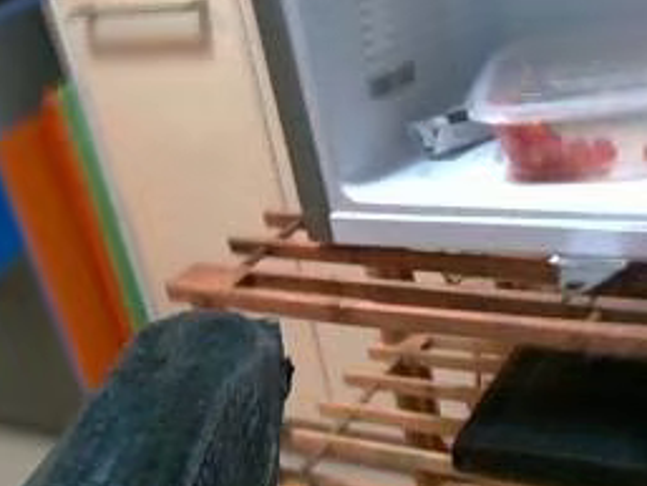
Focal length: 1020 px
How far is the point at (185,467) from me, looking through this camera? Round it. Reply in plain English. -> From the lens, the point at (185,467) is about 0.07 metres away.
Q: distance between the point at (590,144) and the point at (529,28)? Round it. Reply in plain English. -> The distance separating the point at (590,144) and the point at (529,28) is roughly 0.19 metres.
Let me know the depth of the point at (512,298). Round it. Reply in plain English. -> In camera coordinates, the point at (512,298) has a depth of 0.62 metres.
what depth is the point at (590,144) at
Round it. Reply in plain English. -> The scene depth at the point at (590,144) is 0.63 metres.
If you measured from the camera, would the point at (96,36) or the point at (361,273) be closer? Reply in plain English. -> Measured from the camera, the closer of the point at (96,36) and the point at (361,273) is the point at (361,273).
